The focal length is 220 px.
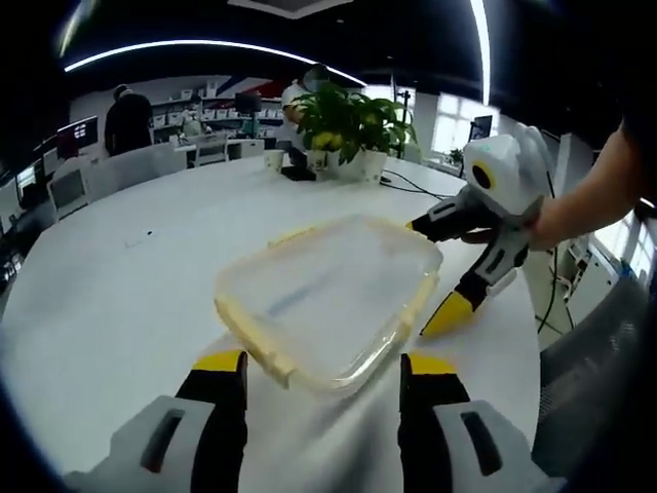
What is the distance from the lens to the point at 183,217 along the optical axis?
0.35 m

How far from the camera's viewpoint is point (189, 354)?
14.0 centimetres

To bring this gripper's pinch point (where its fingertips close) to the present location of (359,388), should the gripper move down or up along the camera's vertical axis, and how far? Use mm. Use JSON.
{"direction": "down", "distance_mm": 49}

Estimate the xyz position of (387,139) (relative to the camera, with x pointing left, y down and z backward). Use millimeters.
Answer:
(-187, -346, -566)

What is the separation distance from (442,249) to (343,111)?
453 mm

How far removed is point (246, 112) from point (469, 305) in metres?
4.55

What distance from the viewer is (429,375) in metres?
0.08

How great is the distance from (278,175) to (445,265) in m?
0.56

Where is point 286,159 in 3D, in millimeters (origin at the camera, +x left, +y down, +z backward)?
(178, -444, -939)

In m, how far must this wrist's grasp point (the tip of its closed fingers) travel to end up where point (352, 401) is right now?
0.06

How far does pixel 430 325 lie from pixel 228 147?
3348mm

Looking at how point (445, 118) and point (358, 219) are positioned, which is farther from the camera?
point (445, 118)

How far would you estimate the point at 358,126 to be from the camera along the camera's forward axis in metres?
0.53

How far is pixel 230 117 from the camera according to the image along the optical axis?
13.207 feet

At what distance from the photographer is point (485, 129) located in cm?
181.6

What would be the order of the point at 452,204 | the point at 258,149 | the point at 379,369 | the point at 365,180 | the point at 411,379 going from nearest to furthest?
the point at 411,379, the point at 379,369, the point at 452,204, the point at 365,180, the point at 258,149

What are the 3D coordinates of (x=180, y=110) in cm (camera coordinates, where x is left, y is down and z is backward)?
(329.5, -328.1, -327.8)

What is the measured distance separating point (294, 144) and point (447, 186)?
3.192 ft

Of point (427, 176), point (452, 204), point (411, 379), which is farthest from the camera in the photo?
point (427, 176)

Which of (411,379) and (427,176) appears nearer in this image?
(411,379)

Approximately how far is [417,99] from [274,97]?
387.9cm

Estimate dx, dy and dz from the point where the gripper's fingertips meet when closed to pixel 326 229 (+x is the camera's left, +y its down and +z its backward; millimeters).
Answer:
(-4, -74, -78)

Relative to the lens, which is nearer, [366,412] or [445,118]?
[366,412]

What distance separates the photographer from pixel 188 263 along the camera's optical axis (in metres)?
0.24

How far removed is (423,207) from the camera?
1.711 feet

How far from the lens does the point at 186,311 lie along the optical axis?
176 millimetres

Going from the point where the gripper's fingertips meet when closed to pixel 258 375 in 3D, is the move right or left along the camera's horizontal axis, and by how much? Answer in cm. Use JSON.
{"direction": "left", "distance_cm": 4.7}
